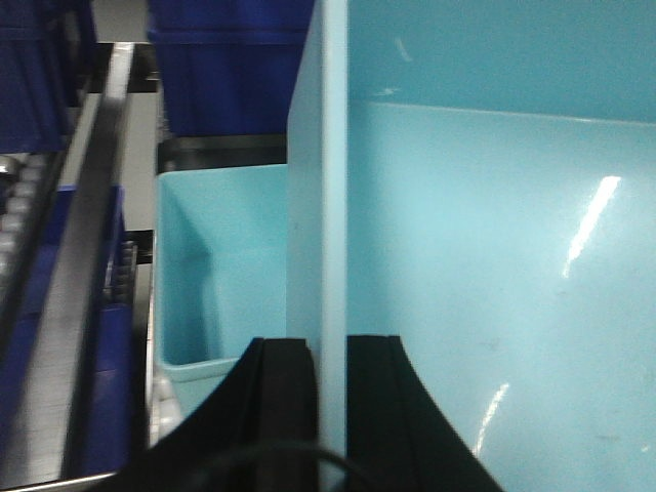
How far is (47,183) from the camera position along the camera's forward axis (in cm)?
65.1

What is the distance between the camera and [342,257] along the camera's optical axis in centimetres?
10.7

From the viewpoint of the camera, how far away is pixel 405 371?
9.6cm

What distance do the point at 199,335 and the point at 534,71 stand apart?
370mm

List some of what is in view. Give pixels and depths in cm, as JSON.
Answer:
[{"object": "light-blue bin", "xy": [492, 257], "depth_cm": 20.7}]

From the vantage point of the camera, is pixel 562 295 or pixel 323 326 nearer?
pixel 323 326

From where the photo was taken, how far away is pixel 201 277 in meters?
0.530

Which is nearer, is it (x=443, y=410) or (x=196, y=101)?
(x=443, y=410)

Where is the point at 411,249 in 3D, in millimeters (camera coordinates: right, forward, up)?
(39, 203, -11)

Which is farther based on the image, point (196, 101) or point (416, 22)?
point (196, 101)

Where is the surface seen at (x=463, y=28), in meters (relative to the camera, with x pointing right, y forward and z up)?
(0.059, 0.203, 0.078)

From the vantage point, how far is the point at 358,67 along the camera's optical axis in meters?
0.207

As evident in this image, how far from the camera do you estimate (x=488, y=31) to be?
0.676 ft

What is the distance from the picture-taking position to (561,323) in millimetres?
208

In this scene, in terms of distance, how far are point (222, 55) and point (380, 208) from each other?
528mm

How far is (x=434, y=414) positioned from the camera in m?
0.084

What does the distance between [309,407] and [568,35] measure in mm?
200

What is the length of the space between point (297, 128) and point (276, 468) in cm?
13.1
